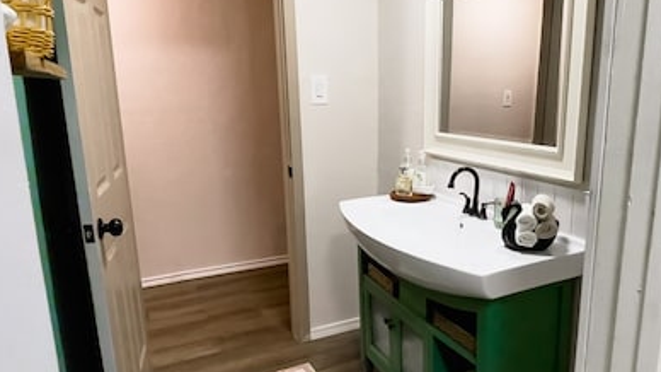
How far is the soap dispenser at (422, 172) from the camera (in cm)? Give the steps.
Edge pixels: (423, 150), (423, 193)
True size ~ 19.2 cm
Size in the image = 193 - 150 = 43 px
Focal length ~ 430 px
Distance from the camera = focal length * true size / size in the image = 430 * 19.2 / 43 = 192.0 cm
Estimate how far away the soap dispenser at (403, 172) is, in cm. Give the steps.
Edge pixels: (410, 148), (401, 195)
True size ~ 20.7 cm
Size in the image = sqrt((410 - 401)**2 + (195 - 148)**2) = 48 px
Distance from the camera = focal length * true size / size in the image = 430 * 20.7 / 48 = 185.4 cm
